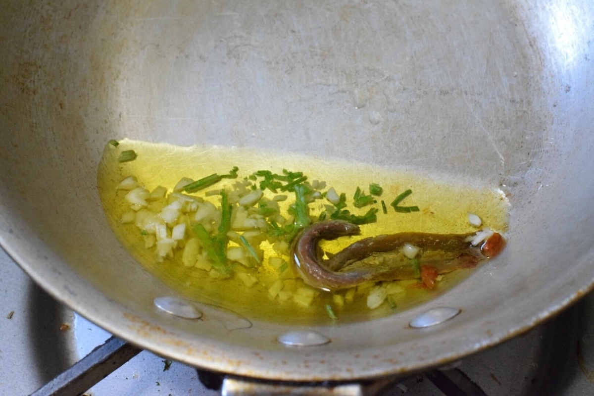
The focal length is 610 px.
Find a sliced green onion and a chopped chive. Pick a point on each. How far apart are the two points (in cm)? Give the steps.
Sliced green onion: pixel (202, 183), depth ≈ 20.4 cm
Chopped chive: pixel (300, 207), depth ≈ 19.8 cm
Difference in the image plane ≈ 3.3 cm
Depth difference = 20.4 - 19.8 = 0.6 cm
Distance = √(difference in the image plane² + depth difference²) = √(3.3² + 0.6²) = 3.4 cm
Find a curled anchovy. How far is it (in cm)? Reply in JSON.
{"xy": [383, 256], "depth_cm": 19.0}
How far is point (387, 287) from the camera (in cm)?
18.2
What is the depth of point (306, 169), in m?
0.209
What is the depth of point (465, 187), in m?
0.204
